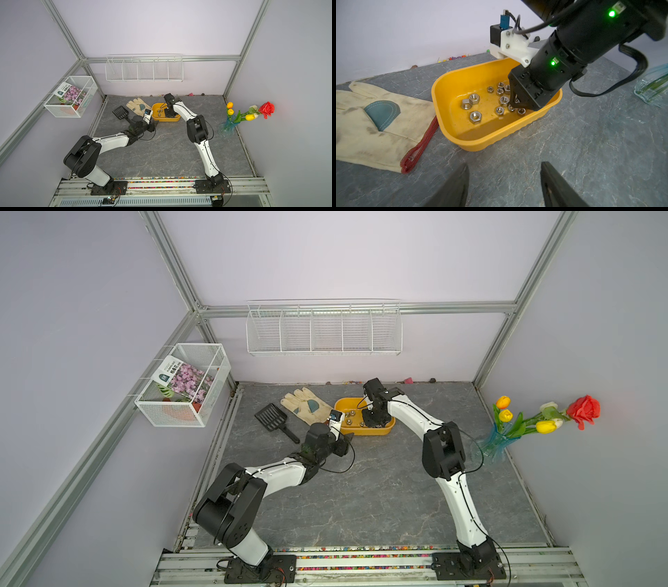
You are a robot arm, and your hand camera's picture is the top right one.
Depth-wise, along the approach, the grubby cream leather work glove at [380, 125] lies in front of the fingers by 12 cm.
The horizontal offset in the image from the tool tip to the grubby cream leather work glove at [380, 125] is 23 cm to the left.
